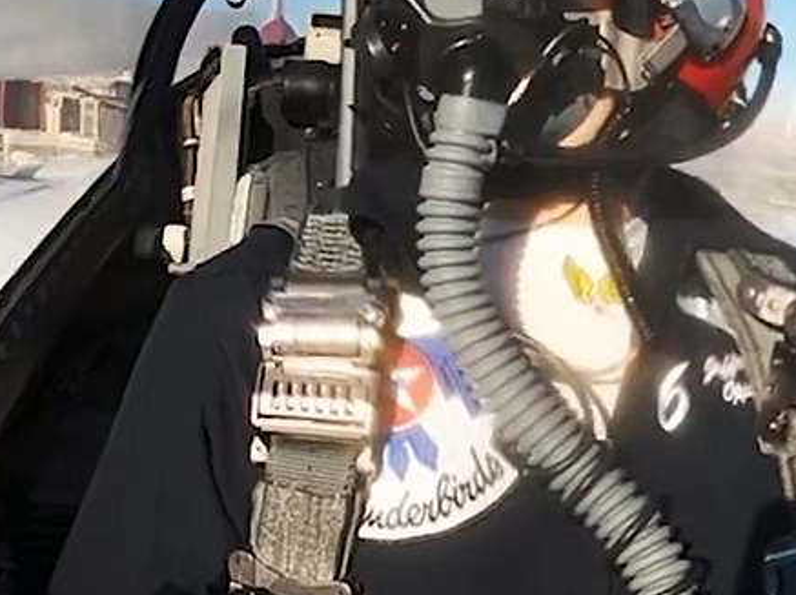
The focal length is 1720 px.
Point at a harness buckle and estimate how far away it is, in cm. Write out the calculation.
Location: (321, 363)
Endpoints: (312, 439), (332, 281)
Size in pixels = √((332 - 312)² + (439 - 281)²) = 159 px
Real size ≈ 8.9 cm
Depth = focal length × real size / size in pixels = 1720 × 8.9 / 159 = 96.3 cm
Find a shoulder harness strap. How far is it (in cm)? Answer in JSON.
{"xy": [316, 424], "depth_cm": 95.9}
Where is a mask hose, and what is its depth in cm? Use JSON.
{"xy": [569, 477], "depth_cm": 96.0}
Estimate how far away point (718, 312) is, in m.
1.10
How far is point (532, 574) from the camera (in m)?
1.01
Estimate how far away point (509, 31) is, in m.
1.00
